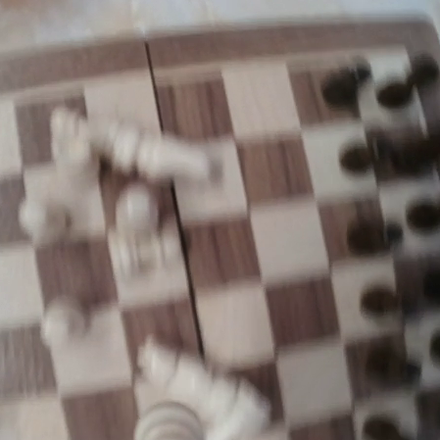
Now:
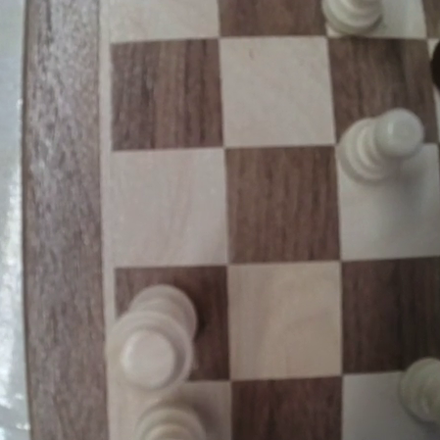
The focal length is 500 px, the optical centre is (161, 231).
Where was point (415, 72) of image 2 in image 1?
[98, 259]
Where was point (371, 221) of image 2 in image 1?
[76, 368]
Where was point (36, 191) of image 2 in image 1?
out of view
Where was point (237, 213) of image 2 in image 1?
out of view
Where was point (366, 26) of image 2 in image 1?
[55, 238]
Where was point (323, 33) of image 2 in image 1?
[31, 243]
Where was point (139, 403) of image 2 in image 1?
out of view
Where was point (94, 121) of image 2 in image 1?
out of view
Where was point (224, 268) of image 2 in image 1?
out of view
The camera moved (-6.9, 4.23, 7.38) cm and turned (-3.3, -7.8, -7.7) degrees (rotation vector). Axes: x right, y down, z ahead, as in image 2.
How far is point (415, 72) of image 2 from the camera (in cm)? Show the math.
Same point in image 1: (98, 259)
Lens distortion: too large to triangulate
Depth by eye ≈ 12.6 cm
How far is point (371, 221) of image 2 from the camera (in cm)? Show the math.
Same point in image 1: (76, 368)
Lens distortion: too large to triangulate
Depth by eye ≈ 12.6 cm
